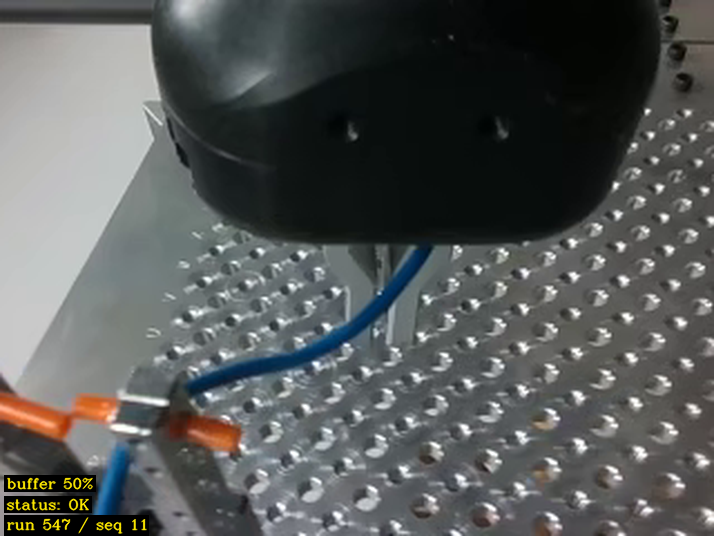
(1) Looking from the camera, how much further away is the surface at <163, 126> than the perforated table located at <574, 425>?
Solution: Approx. 142 mm
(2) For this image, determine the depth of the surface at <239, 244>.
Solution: Approx. 323 mm
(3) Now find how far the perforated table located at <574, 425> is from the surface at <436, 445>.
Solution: Approx. 51 mm
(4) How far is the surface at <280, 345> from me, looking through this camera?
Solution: Approx. 281 mm
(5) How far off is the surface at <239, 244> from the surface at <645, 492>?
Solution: Approx. 198 mm
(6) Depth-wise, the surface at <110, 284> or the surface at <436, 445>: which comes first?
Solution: The surface at <436, 445>
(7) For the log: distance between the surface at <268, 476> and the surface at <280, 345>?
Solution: Approx. 57 mm
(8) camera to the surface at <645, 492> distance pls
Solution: Approx. 233 mm
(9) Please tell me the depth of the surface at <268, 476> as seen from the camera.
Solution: Approx. 244 mm
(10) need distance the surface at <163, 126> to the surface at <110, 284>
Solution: Approx. 120 mm
